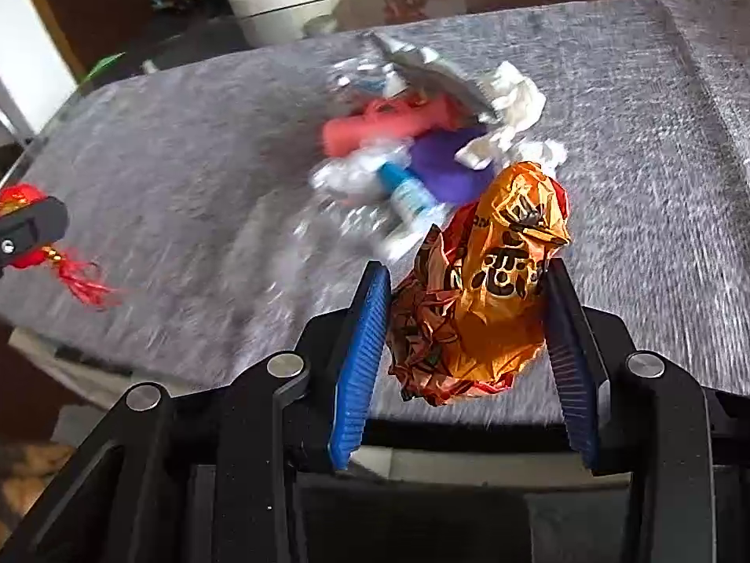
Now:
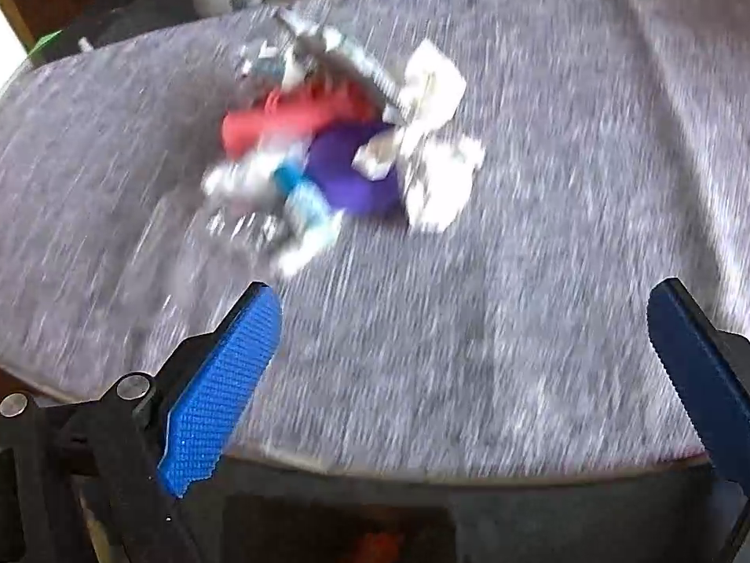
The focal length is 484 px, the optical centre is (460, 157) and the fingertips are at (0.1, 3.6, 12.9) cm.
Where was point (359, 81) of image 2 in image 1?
[455, 91]
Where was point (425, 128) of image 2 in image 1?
[517, 130]
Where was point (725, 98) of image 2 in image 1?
out of view
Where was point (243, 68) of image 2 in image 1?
[340, 81]
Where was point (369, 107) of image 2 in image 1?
[461, 115]
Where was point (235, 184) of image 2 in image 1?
[341, 181]
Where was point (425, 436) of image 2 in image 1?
[529, 391]
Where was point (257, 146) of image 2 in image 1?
[360, 148]
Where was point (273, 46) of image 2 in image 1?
[369, 63]
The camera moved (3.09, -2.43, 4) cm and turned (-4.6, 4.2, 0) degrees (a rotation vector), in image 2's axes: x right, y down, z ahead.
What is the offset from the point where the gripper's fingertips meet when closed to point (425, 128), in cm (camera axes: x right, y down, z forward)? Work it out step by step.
Same point in image 1: (517, 130)
Lens distortion: small
Without the rotation = (517, 130) rotated by (4.6, -4.2, 0) degrees = (482, 91)
Shift in x = 482 - 425 = 57 px
Pixels from centre = 482 - 460 = 22 px
Depth = (focal length · move right - pixels from centre · move ahead) / shift = (484 · 3.09 - 22 · 4) / 57 = (1495.56 - 88) / 57 = 1407.56 / 57 = 24.7 cm
Right of the camera = (x - centre x) · depth / focal length = (425 - 460) · 24.7 / 484 = -1.8 cm
Down from the camera = (y - centre y) · depth / focal length = (128 - 157) · 24.7 / 484 = -1.5 cm
Offset = (right, down, depth) - fingertips = (-1.8, -1.5, 24.7) - (0.1, 3.6, 12.9) = (-1.9, -5.1, 11.8) cm
Would closing now pinch that exact spot? no
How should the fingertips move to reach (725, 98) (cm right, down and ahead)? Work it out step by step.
Same point in image 1: out of view, so can't triangulate
Estimated depth ≈ 28.7 cm
Right of the camera ≈ 17.7 cm
Down from the camera ≈ -3.9 cm
Offset = (right, down, depth) - fingertips = (17.7, -3.9, 28.7) - (0.1, 3.6, 12.9) = (17.6, -7.5, 15.8) cm
Would closing now pinch that exact spot? no
